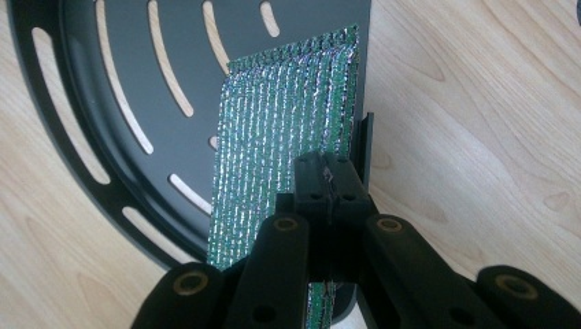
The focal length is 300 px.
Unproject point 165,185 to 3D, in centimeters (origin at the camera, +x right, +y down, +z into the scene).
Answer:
(-8.9, 1.5, 21.2)

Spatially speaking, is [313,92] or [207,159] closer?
[313,92]

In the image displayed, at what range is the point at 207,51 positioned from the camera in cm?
20.7

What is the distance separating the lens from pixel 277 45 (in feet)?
0.661

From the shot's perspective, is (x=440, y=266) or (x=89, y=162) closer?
(x=440, y=266)

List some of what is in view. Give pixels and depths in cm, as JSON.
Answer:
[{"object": "slotted tray", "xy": [103, 103], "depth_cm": 21.5}]

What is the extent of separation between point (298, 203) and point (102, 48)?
214mm

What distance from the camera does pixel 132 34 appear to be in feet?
0.693

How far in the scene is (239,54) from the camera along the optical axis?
0.205m

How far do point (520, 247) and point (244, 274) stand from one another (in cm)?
20.9

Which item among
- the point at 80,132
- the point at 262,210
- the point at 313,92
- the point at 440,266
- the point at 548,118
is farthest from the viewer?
the point at 80,132

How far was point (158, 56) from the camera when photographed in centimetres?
21.0

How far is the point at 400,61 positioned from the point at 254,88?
0.100 meters

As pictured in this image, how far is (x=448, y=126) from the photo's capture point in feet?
0.631

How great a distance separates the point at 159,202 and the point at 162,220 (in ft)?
0.042

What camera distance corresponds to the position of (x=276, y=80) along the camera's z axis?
0.154m

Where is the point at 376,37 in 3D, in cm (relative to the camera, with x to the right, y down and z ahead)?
(5.7, -8.3, 19.5)

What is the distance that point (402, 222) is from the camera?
0.074 metres
